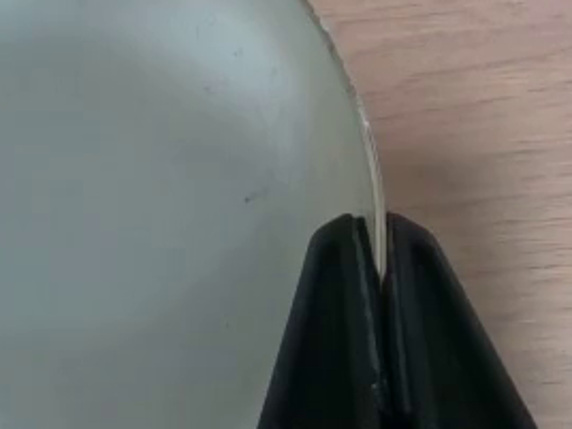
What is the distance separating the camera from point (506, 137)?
0.435 ft

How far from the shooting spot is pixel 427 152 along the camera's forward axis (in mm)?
134

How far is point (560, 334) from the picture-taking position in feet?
0.418

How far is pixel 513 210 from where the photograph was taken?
0.131 metres

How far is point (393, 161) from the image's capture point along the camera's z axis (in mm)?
134

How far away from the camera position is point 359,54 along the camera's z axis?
0.455ft

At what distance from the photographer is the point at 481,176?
0.434ft

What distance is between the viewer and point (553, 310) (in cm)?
12.8

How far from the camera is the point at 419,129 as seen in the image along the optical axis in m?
0.135
